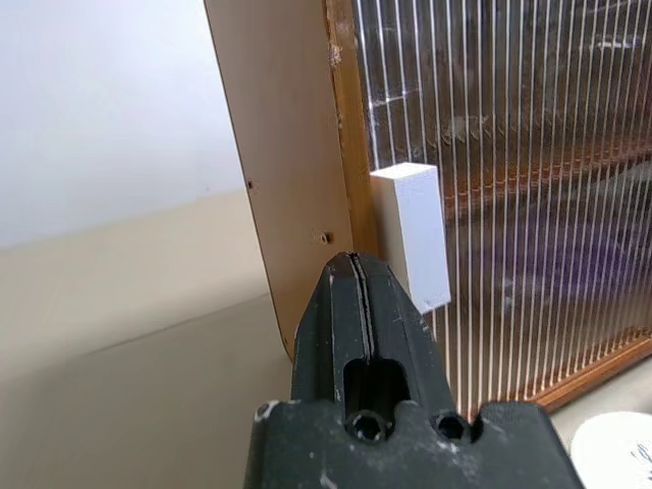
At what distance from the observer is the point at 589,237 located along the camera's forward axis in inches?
8.20

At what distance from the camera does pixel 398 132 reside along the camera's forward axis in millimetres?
143

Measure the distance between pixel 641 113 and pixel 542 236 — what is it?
0.079 metres

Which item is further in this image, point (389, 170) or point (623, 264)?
point (623, 264)

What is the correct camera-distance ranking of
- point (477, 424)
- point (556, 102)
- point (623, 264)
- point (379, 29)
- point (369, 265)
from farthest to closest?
point (623, 264) → point (556, 102) → point (379, 29) → point (369, 265) → point (477, 424)

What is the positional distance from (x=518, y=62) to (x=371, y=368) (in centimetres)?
14.5

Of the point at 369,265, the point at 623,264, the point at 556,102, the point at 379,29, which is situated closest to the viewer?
the point at 369,265

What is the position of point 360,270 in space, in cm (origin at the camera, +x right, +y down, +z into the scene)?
(0.8, 0.5, 9.0)

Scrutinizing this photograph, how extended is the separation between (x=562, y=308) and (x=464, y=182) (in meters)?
0.110

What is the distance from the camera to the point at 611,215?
0.210 meters

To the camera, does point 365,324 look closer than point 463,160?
Yes

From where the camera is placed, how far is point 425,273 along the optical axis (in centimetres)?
14.6

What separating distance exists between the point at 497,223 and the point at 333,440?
0.148 m

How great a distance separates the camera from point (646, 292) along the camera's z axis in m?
0.249

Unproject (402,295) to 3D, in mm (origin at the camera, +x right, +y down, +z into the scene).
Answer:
(16, 10, 82)

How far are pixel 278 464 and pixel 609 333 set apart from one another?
268mm

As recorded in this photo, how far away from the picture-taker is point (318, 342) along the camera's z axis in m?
0.070

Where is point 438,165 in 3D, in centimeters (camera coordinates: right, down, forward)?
(4.4, -3.1, 15.5)

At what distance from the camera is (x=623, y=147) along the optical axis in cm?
19.7

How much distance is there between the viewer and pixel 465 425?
0.199 ft

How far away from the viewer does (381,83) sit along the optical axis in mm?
134

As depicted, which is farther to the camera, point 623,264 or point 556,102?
point 623,264

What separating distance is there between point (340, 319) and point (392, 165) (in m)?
0.086
